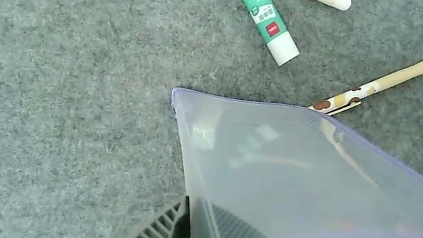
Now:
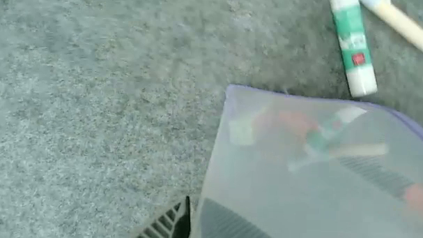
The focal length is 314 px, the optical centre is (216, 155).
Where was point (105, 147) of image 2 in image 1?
[54, 171]
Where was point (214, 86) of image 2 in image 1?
[144, 89]
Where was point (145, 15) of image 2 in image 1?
[59, 39]
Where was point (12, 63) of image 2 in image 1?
out of view
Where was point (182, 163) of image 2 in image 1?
[132, 169]
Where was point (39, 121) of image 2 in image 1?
out of view
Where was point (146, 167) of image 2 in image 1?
[98, 181]
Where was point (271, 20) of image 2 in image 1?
[181, 14]
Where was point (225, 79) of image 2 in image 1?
[152, 79]
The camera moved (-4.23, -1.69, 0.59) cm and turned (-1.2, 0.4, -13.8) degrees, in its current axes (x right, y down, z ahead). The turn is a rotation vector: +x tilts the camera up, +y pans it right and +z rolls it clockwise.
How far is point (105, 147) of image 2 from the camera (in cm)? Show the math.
Same point in image 1: (54, 171)
Lens distortion: small
Corrected for the turn = (54, 171) rotated by (1.2, -0.4, 13.8) degrees = (53, 125)
Parallax in x = 53 − 105 = -52 px
Pixels from centre = 53 − 216 = -163 px
Depth = (focal length × move right − pixels from centre × move ahead) ÷ parallax = (314 × (-4.23) − (-163) × 0.59) ÷ (-52) = (-1328.22 − (-96.17)) ÷ (-52) = -1232.05 ÷ (-52) = 23.7 cm
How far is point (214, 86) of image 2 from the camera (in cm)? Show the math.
Same point in image 1: (144, 89)
Lens distortion: small
Corrected for the turn = (144, 89) rotated by (1.2, -0.4, 13.8) degrees = (160, 66)
Parallax in x = 160 − 214 = -54 px
Pixels from centre = 160 − 216 = -56 px
Depth = (focal length × move right − pixels from centre × move ahead) ÷ parallax = (314 × (-4.23) − (-56) × 0.59) ÷ (-54) = (-1328.22 − (-33.04)) ÷ (-54) = -1295.18 ÷ (-54) = 24.0 cm
